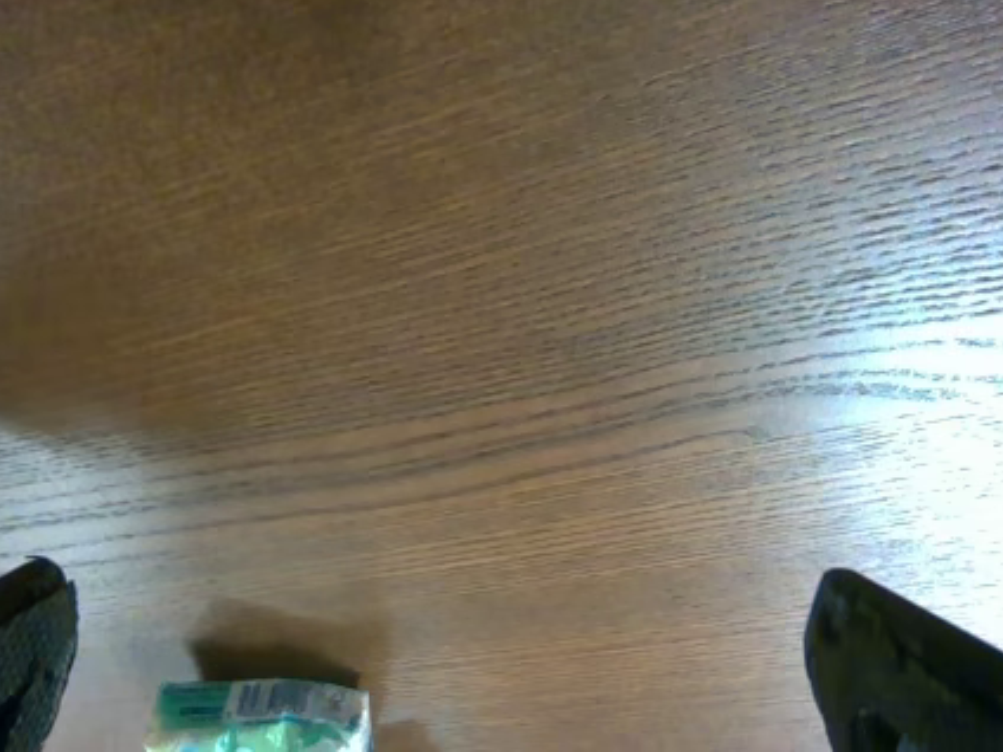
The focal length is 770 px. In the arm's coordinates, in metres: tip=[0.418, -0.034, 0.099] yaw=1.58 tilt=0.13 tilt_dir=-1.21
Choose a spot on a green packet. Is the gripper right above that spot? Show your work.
Green packet: at (280, 715)
Spot straight below the gripper: (491, 273)
Error right in the picture ~ -0.062 m
Error up in the picture ~ -0.155 m
Picture right, in the arm's axes = (cos(yaw), sin(yaw)) = (cos(1.58), sin(1.58)) = (-0.009, 1.000)
Picture up, in the arm's axes = (-sin(yaw), cos(yaw)) = (-1.000, -0.009)
Move = error right * picture right + error up * picture up = -0.062 * (-0.009, 1.000) + (-0.155) * (-1.000, -0.009) = (0.156, -0.061) m
Goal = tip + move = (0.418, -0.034) + (0.156, -0.061) = (0.574, -0.095) m
Distance to move = sqrt(0.156**2 + (-0.061)**2) = 0.168 m
Lined up (within 0.02 m)? 0.168 >= 0.02, so no
